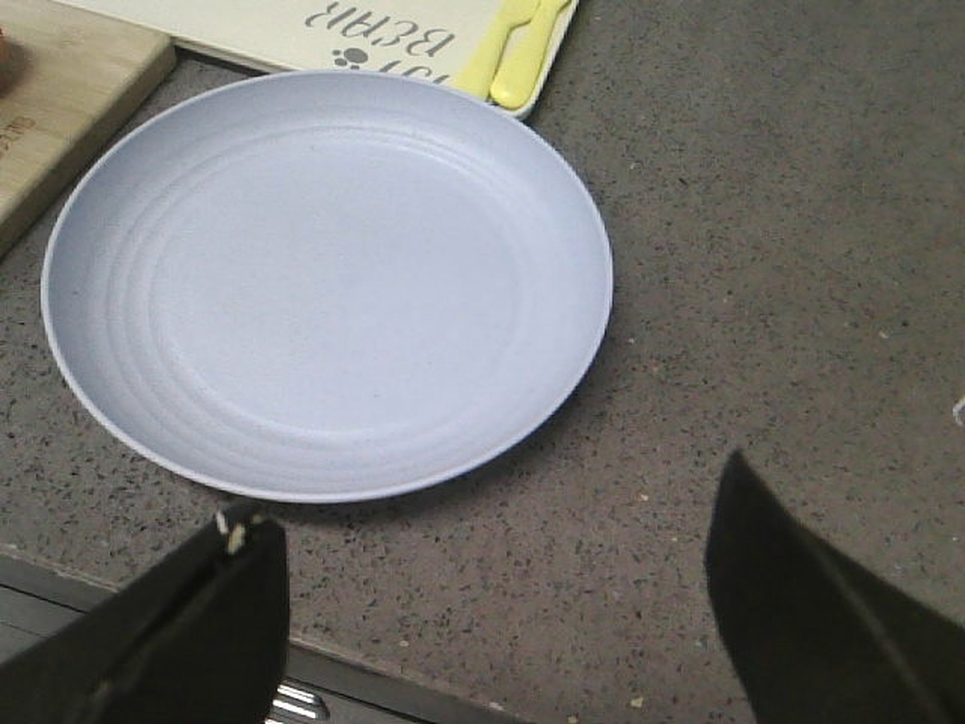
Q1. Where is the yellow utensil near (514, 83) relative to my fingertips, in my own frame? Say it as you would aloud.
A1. one inch to the right; two inches up; thirteen inches forward

